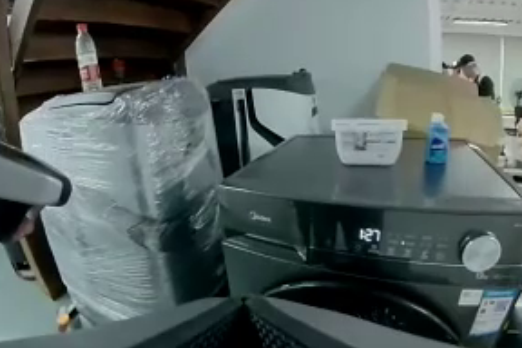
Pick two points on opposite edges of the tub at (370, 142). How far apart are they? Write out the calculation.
Real size ≈ 14.6 cm
Edge pixels: (336, 142), (401, 142)
Apparent size = 401 - 336 = 65 px
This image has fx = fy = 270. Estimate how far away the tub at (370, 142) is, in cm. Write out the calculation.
Depth = focal length · real size / apparent size = 270 · 14.6 / 65 = 60.6 cm
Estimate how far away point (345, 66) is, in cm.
165.6
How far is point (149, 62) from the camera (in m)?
1.977
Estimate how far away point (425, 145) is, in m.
0.714
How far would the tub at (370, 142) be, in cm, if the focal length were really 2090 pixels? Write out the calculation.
Depth = focal length · real size / apparent size = 2090 · 14.6 / 65 = 469.4 cm
